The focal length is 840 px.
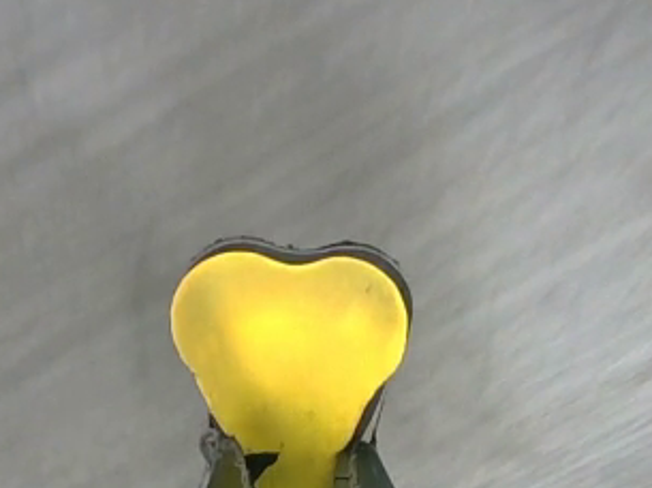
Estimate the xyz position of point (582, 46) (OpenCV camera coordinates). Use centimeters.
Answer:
(6.5, -5.0, 22.0)

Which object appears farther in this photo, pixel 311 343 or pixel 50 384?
pixel 50 384

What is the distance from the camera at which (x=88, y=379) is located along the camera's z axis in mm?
229

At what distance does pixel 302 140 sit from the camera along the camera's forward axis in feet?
0.735

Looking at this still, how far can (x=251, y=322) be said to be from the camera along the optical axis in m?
0.128

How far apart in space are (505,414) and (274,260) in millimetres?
119

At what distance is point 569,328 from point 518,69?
68mm

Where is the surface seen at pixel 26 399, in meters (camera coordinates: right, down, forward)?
(-0.083, 0.043, 0.230)

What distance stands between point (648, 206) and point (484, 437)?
0.244 feet

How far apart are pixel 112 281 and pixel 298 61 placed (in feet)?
0.250

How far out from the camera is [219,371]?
5.09 inches

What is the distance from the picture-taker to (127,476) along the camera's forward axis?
0.752 ft

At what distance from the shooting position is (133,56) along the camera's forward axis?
0.226m

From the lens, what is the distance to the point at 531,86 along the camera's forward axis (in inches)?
8.70

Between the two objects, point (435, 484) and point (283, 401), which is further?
point (435, 484)

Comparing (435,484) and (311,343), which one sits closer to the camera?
(311,343)

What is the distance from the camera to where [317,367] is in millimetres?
129

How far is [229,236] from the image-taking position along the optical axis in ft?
0.741

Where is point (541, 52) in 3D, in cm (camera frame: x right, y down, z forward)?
(5.5, -4.8, 22.1)

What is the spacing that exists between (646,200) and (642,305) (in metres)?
0.027

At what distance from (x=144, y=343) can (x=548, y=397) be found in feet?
0.363
